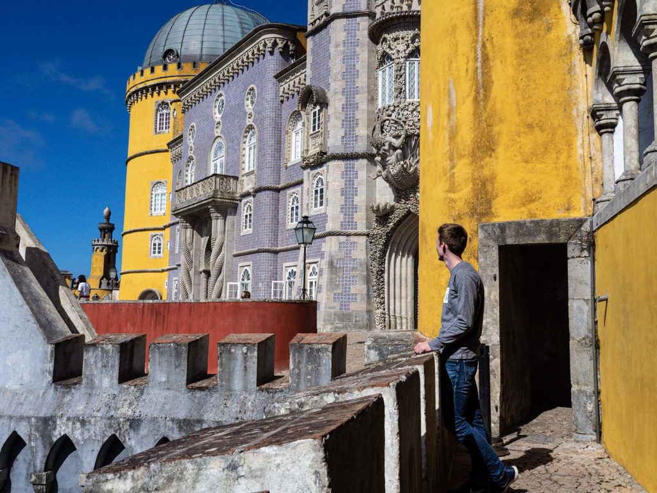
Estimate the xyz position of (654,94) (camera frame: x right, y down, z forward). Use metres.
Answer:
(2.32, -1.08, 4.51)

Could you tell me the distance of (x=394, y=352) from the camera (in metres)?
5.41

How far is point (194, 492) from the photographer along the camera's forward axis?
5.34ft

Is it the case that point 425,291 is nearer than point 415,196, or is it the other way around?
point 425,291

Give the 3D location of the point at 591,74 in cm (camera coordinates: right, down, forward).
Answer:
(254, -165, 611)

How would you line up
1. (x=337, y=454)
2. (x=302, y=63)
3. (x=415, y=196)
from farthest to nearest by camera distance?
(x=302, y=63)
(x=415, y=196)
(x=337, y=454)

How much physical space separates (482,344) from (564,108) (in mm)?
2497

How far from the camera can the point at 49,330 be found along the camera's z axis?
786 cm

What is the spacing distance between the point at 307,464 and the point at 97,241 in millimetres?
56866

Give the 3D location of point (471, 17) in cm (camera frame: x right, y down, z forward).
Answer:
(150, -240, 666)

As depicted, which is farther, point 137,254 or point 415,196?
point 137,254

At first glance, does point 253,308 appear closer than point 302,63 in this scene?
Yes

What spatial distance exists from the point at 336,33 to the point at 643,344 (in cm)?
1843

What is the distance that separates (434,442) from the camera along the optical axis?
3.65 meters

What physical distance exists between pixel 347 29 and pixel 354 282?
823 centimetres

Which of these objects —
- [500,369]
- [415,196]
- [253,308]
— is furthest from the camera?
[415,196]

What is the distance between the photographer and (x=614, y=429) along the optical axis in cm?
500

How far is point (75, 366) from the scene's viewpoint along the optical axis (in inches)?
314

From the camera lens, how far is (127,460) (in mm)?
1850

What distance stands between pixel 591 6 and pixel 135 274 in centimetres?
3720

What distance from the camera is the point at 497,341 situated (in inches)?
239

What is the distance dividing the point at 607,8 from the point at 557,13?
80 centimetres

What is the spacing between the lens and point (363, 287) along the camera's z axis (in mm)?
19578
